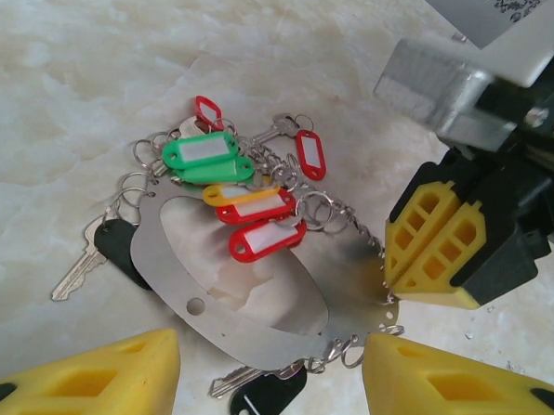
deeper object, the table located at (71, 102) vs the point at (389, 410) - the table located at (71, 102)
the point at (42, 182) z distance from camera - 20.1 cm
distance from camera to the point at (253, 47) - 34.7 cm
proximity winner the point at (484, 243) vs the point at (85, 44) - the point at (484, 243)
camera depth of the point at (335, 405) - 19.9 cm
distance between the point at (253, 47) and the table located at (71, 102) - 17.8 cm
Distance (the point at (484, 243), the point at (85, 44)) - 29.0 cm
